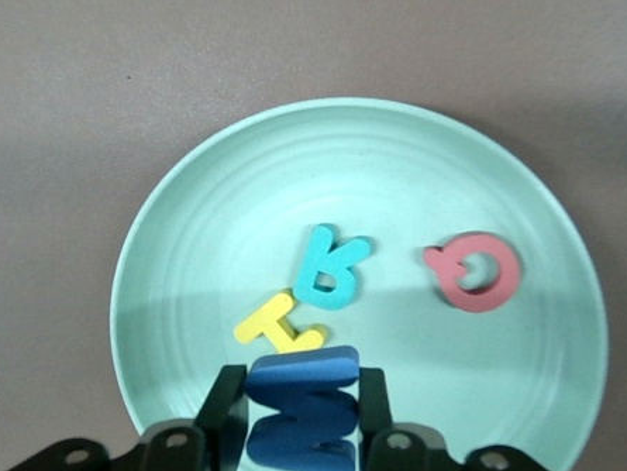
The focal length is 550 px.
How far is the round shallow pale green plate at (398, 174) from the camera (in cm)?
21.4
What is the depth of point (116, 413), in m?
0.27
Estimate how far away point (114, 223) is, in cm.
25.0
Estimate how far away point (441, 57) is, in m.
0.22
